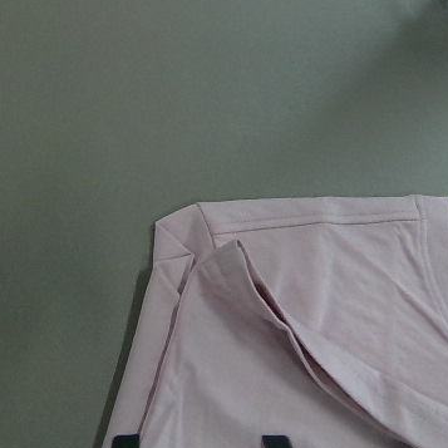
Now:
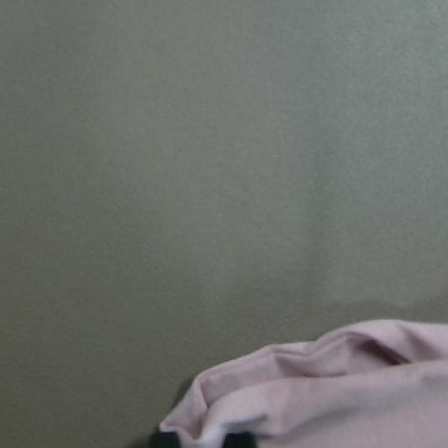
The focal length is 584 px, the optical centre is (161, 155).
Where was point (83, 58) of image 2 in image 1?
out of view
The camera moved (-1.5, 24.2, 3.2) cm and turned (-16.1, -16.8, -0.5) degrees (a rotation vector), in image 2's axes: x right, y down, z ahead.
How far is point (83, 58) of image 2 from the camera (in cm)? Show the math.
In image 1: out of view, so can't triangulate
Depth ≈ 17.2 cm
